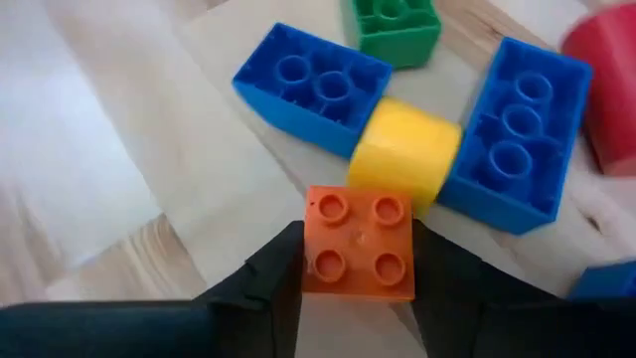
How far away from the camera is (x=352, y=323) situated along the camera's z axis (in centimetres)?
10.1

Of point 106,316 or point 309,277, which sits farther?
point 309,277

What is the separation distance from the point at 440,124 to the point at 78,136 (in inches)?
5.45

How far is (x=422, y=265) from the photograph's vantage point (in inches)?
3.32

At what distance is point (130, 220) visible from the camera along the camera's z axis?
4.50 inches

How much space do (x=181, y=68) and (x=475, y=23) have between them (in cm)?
13.7

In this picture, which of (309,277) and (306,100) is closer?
(309,277)

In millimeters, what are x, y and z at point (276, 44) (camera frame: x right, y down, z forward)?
(-16, -50, 117)

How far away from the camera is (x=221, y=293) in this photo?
0.060m

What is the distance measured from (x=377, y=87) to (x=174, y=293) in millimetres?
96

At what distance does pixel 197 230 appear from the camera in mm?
113

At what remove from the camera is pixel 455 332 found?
6.9 centimetres

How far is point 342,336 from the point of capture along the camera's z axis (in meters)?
0.100

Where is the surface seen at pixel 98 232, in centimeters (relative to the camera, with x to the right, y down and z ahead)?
(-7.9, 1.8, 11.3)

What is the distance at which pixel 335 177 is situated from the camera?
0.120 metres

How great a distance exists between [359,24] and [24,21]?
0.523 feet

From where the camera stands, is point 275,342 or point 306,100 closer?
point 275,342

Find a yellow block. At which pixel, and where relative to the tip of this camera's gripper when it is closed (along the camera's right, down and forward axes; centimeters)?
[403,154], offset (1.6, -2.8, -0.8)
